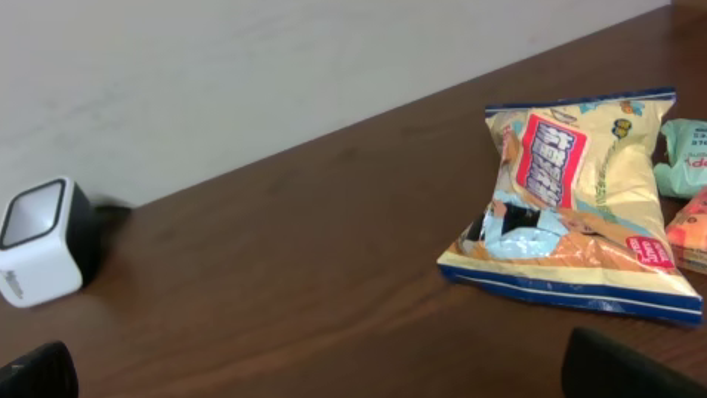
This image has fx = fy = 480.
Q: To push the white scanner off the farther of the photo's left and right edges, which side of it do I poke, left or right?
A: Left.
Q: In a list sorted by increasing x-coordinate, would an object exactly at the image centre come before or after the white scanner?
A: After.
